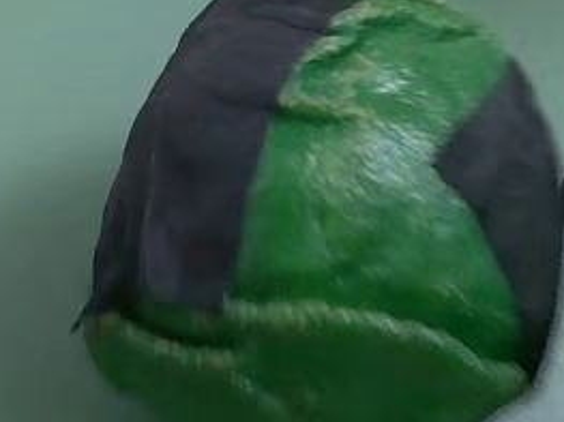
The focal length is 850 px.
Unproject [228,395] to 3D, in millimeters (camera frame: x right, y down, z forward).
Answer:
(-6, 18, 86)

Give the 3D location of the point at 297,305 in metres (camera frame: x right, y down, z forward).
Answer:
(0.001, 0.009, 0.080)

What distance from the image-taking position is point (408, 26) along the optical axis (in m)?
0.096

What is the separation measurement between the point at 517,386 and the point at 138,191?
4.3 centimetres

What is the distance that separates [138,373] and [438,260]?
0.110ft

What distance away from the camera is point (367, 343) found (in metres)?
0.081

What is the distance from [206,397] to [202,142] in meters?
0.026

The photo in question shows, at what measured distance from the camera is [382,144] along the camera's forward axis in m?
0.084

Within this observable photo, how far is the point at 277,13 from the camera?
3.79 inches

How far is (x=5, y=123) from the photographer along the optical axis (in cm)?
13.9

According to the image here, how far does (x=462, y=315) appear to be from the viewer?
3.30 inches

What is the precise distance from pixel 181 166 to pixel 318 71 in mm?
17

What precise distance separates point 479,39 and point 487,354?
0.038 meters

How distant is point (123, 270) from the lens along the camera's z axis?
8.8cm

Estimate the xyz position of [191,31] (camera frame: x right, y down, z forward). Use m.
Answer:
(-0.011, -0.022, 0.102)

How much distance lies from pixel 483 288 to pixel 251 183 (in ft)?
0.081

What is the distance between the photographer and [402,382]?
3.34 inches

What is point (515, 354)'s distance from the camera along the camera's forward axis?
0.087 meters
